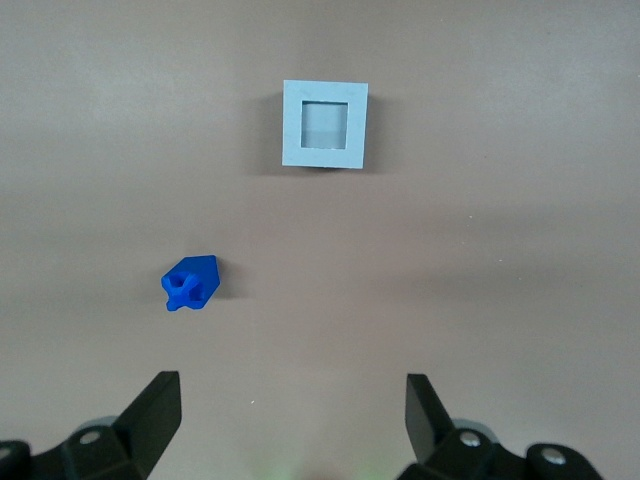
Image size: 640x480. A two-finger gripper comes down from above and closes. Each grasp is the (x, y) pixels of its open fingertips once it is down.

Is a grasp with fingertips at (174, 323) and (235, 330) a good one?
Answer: No

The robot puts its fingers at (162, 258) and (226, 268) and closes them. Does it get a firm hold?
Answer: No

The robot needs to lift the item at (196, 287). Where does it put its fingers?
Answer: [[156, 291], [221, 289]]

